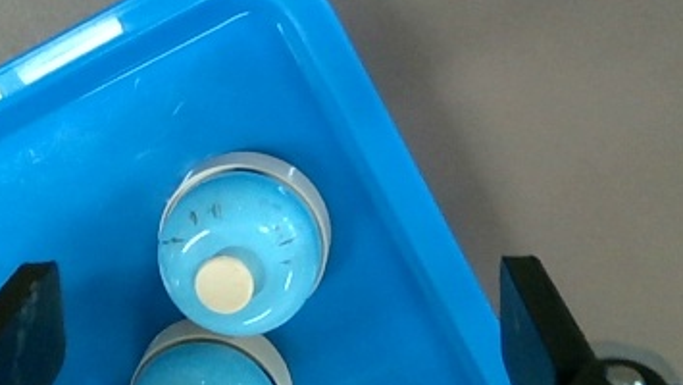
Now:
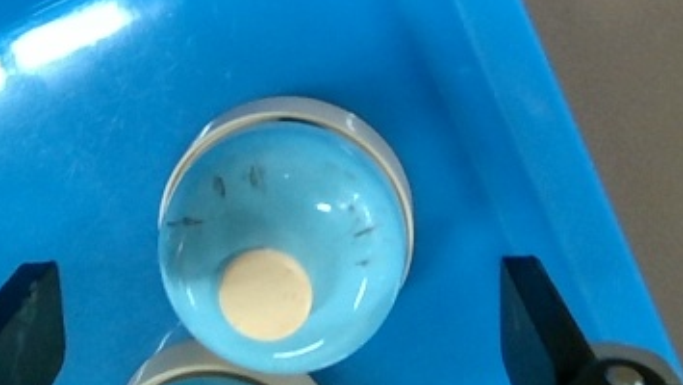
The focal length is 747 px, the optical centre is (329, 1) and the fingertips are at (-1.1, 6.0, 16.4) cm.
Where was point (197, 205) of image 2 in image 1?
[180, 229]
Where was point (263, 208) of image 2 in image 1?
[221, 230]
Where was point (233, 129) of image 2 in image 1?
[204, 177]
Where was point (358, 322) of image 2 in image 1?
[289, 299]
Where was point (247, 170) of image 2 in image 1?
[210, 206]
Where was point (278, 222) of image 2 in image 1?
[230, 239]
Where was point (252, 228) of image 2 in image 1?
[215, 243]
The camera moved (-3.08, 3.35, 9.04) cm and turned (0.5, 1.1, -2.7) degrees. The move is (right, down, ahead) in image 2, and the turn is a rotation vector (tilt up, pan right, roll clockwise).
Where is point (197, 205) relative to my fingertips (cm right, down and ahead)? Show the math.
Match in image 1: (180, 229)
Lens distortion: small
With the camera's turn undone = (180, 229) rotated by (-0.5, -1.1, 2.7) degrees = (154, 229)
Disparity in x = 154 - 197 = -43 px
Pixels from centre = 154 - 329 = -175 px
Depth = (focal length × move right - pixels from centre × move ahead) / disparity = (747 × (-3.08) - (-175) × 9.04) / (-43) = (-2300.76 - (-1582)) / (-43) = -718.76 / (-43) = 16.7 cm
Right of the camera = (x - centre x) × depth / focal length = (197 - 329) × 16.7 / 747 = -3.0 cm
Down from the camera = (y - centre y) × depth / focal length = (205 - 1) × 16.7 / 747 = 4.6 cm
From the fingertips = (right, down, depth) - fingertips = (-3.0, 4.6, 16.7) - (-1.1, 6.0, 16.4) = (-1.9, -1.4, 0.3) cm
Between the fingers? maybe
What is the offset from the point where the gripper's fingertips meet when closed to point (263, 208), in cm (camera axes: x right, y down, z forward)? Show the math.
Match in image 1: (221, 230)
Lens distortion: small
With the camera's turn undone = (221, 230) rotated by (-0.5, -1.1, 2.7) degrees = (195, 232)
Disparity in x = 195 - 263 = -68 px
Pixels from centre = 195 - 329 = -134 px
Depth = (focal length × move right - pixels from centre × move ahead) / disparity = (747 × (-3.08) - (-134) × 9.04) / (-68) = (-2300.76 - (-1211.36)) / (-68) = -1089.4 / (-68) = 16.0 cm
Right of the camera = (x - centre x) × depth / focal length = (263 - 329) × 16.0 / 747 = -1.4 cm
Down from the camera = (y - centre y) × depth / focal length = (208 - 1) × 16.0 / 747 = 4.4 cm
From the fingertips = (right, down, depth) - fingertips = (-1.4, 4.4, 16.0) - (-1.1, 6.0, 16.4) = (-0.3, -1.6, -0.4) cm
Between the fingers? maybe
